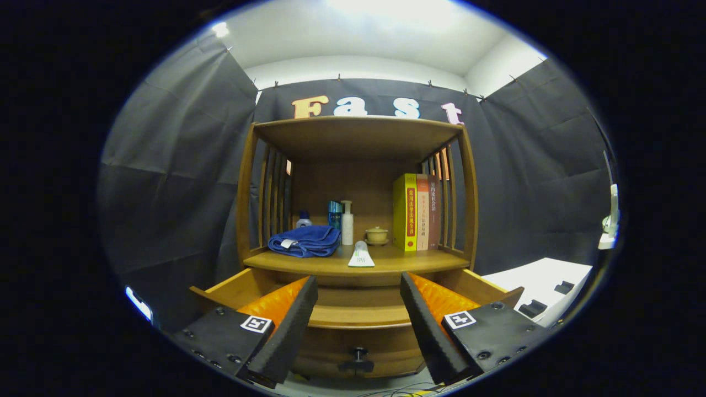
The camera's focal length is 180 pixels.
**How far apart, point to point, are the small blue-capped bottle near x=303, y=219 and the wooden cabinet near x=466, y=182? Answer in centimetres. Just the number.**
54.8

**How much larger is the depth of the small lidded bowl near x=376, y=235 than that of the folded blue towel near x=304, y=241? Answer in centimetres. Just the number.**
15.6

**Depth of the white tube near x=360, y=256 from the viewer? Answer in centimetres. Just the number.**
42.5

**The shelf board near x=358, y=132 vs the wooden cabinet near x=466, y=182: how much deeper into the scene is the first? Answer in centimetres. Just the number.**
7.3

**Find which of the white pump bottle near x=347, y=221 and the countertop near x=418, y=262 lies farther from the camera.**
white pump bottle

